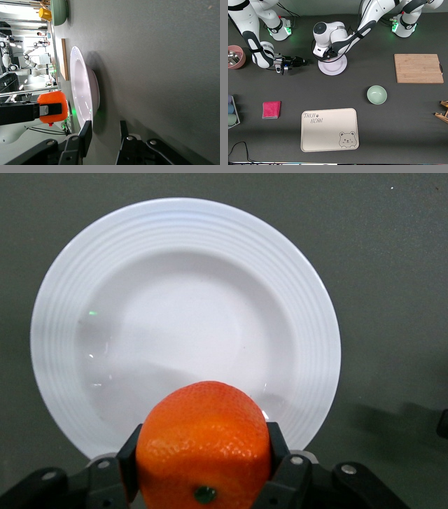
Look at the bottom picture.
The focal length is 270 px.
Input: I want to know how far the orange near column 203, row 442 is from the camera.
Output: About 10.9 centimetres from the camera.
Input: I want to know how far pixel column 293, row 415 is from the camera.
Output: About 20.5 centimetres from the camera.
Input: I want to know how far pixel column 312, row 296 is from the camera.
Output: About 18.3 centimetres from the camera.
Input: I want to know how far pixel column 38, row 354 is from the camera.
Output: About 19.6 centimetres from the camera.
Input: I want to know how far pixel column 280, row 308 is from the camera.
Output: About 19.1 centimetres from the camera.
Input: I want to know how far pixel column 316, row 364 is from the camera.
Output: About 19.5 centimetres from the camera.
